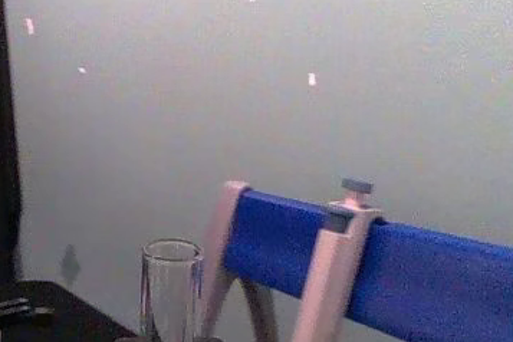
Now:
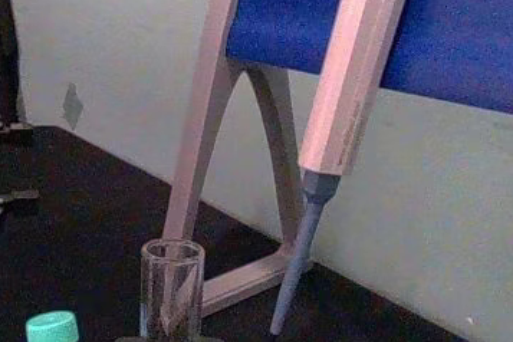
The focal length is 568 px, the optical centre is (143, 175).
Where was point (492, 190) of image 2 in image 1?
out of view
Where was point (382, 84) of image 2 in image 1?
[347, 315]
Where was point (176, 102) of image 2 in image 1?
hidden
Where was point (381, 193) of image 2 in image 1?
out of view
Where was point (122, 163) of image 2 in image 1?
[117, 326]
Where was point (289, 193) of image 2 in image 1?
out of view
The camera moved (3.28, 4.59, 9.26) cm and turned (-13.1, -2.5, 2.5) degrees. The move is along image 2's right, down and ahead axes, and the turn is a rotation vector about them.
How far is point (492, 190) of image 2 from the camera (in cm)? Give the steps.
Same point in image 1: out of view, so can't triangulate
Depth ≈ 37.5 cm
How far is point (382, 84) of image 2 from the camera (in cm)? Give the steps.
Same point in image 1: (347, 315)
Lens distortion: small
Without the rotation = (347, 315) rotated by (13.1, 2.5, -2.5) degrees = (372, 174)
Shift in y = 174 - 84 = 90 px
Pixels from centre = 174 - 175 = -1 px
Depth = (focal length × move down - pixels from centre × move ahead) / shift = (568 × 4.59 - (-1) × 9.26) / 90 = (2607.12 - (-9.26)) / 90 = 2616.38 / 90 = 29.1 cm
